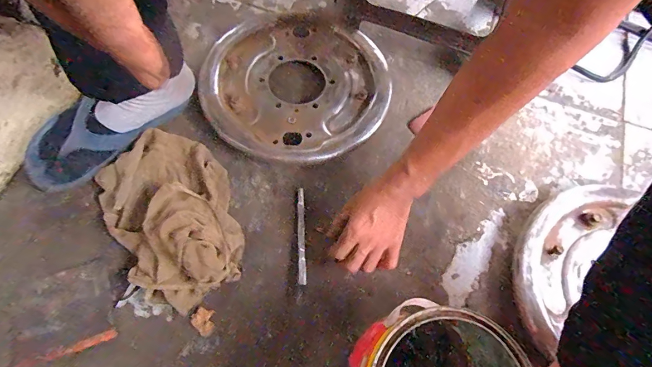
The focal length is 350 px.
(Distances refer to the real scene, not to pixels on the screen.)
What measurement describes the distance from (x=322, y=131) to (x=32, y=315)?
448mm

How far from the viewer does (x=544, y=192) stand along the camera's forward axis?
1.796 ft

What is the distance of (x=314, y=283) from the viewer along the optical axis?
0.478 meters

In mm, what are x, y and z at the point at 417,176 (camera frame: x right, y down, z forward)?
(101, -8, 387)

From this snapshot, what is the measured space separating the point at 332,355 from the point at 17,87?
2.247ft

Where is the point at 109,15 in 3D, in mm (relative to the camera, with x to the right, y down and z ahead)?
(-64, -50, 105)

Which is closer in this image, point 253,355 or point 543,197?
point 253,355

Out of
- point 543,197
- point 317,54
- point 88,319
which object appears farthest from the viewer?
point 317,54

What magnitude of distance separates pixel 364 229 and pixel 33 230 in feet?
1.443

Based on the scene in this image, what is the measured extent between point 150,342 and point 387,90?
0.489m

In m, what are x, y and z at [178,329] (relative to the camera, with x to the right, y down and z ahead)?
(-0.190, 0.188, 0.454)

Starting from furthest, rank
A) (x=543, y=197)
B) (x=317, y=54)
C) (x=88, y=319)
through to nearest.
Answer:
(x=317, y=54) → (x=543, y=197) → (x=88, y=319)

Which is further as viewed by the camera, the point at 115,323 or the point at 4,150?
the point at 4,150

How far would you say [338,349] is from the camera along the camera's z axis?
1.506ft

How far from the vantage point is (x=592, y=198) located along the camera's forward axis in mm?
507

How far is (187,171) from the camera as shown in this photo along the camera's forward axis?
515mm

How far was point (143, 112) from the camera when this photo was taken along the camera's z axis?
49.9 cm

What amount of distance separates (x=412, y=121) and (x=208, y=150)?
1.080 feet

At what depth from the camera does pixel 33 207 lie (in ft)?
1.575

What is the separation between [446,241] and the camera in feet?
1.711

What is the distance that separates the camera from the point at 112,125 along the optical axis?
1.594ft

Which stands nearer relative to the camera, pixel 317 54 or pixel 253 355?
pixel 253 355

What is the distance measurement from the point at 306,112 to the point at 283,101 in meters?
0.044
